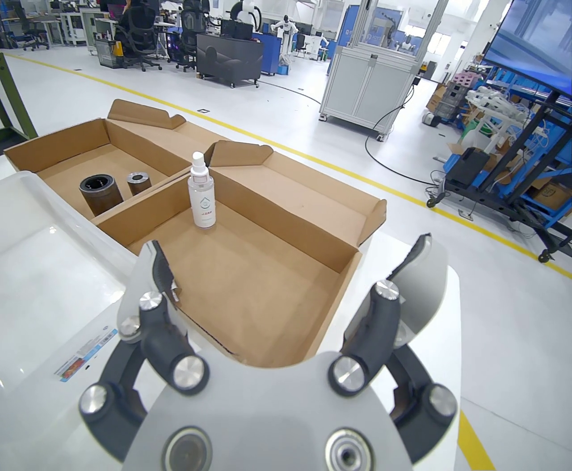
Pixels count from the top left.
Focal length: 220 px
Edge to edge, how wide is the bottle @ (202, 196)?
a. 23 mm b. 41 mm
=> b. 41 mm
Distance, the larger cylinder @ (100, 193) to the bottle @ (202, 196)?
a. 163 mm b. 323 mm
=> a. 163 mm
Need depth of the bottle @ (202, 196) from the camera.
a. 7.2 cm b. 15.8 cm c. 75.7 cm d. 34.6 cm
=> d. 34.6 cm
